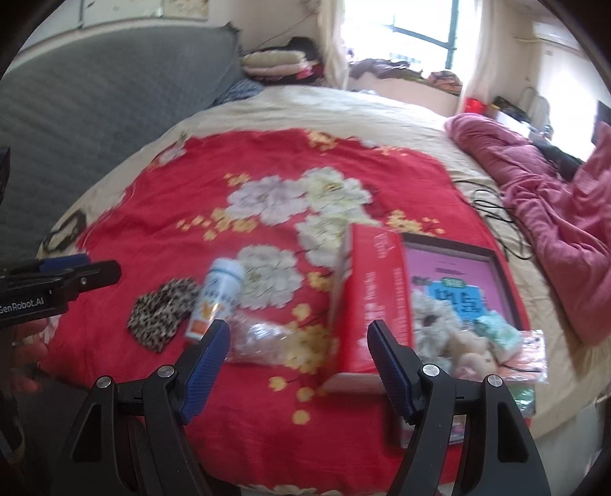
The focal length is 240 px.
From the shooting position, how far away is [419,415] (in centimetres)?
6.0

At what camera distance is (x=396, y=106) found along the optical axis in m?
1.205

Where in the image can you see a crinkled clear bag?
[264, 341]

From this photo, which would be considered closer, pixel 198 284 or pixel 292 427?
pixel 292 427

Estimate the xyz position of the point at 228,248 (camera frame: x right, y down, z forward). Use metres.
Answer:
(-0.113, -0.020, 0.356)

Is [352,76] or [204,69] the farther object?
[352,76]

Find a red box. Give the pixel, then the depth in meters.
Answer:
(372, 298), 0.211 meters

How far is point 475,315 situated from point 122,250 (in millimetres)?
601

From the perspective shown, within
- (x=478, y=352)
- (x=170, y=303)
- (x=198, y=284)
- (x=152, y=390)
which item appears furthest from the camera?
(x=198, y=284)

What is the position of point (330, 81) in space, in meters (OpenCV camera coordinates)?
(0.301, -1.801, 1.843)

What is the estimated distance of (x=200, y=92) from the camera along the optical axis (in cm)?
96.8

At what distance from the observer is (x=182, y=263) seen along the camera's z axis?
1.086ft

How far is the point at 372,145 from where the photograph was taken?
0.615 meters

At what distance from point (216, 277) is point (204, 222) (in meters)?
0.171

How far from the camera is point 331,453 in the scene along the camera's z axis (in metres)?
0.177

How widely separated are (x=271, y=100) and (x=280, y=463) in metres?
1.424

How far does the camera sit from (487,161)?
25.11 inches

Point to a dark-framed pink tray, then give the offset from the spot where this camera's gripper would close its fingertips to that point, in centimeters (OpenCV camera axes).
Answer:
(492, 267), offset (35.6, -2.5, 20.2)

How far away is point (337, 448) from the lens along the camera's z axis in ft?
0.592

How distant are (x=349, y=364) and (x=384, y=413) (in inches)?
4.15
